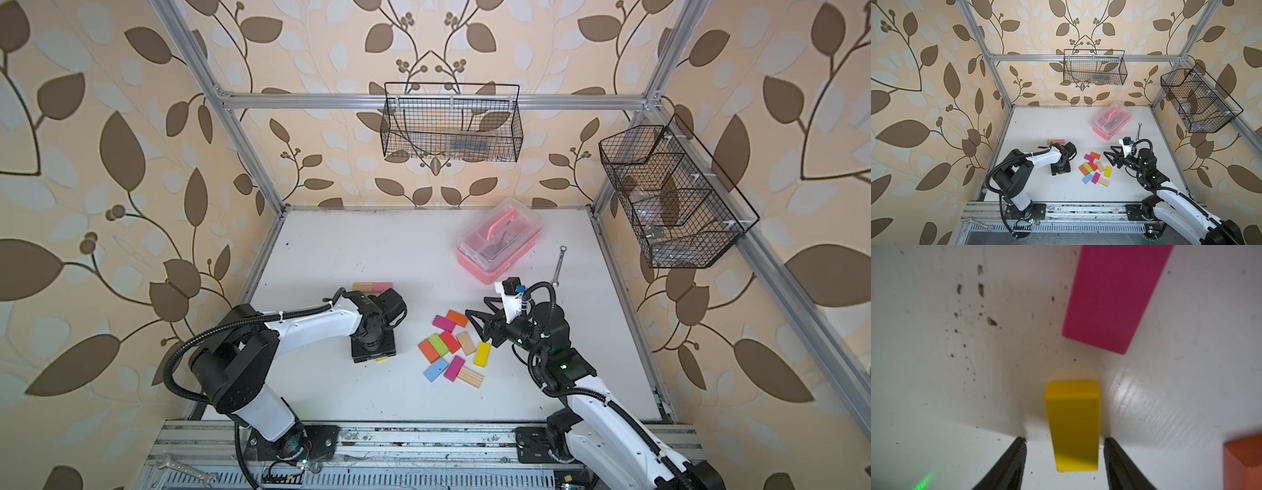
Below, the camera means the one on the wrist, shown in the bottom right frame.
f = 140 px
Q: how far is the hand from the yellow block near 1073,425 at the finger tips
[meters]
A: 0.030 m
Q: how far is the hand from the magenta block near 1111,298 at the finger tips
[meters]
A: 0.088 m
